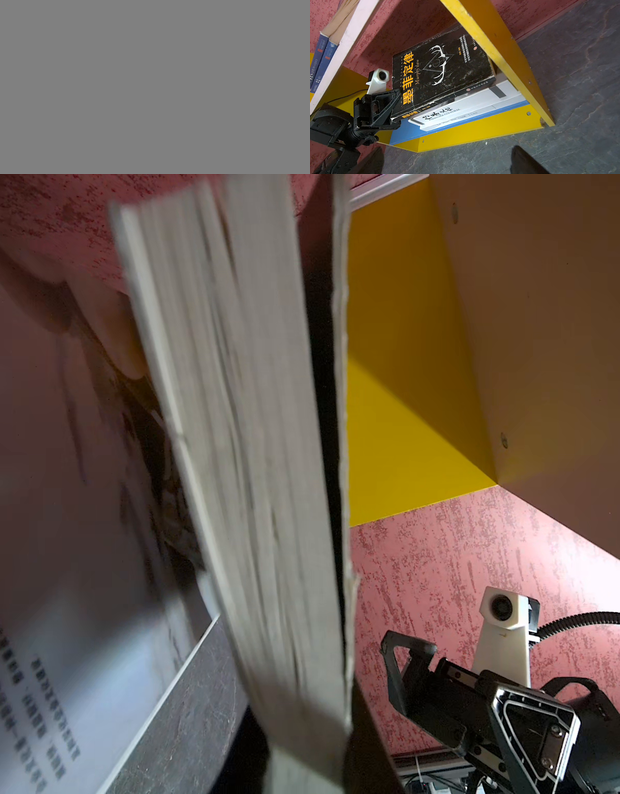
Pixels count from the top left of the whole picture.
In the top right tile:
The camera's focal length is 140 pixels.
how far to the white books @ <463, 107> from the fingertips
(in millimeters) Answer in a sentence.
Answer: Distance is 177 millimetres.
